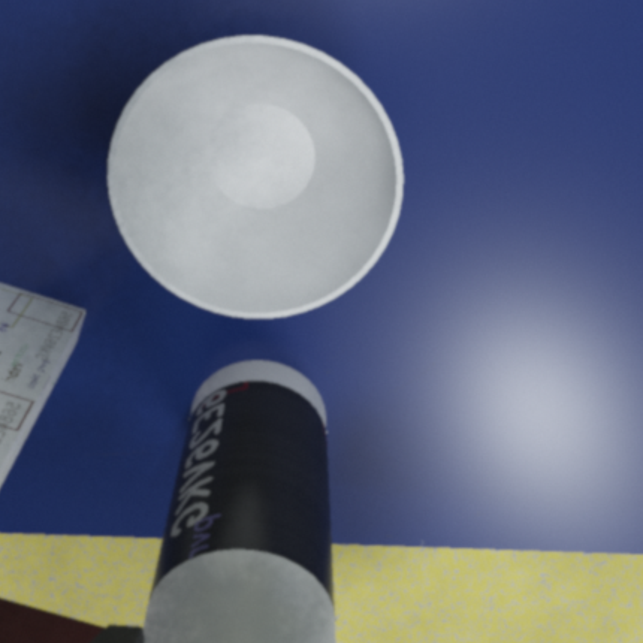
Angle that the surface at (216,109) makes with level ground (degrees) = 46
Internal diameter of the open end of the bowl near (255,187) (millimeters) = 88
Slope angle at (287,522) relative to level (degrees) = 90
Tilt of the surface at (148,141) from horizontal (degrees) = 54
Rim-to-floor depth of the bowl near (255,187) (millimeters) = 33
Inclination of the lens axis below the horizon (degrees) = 63
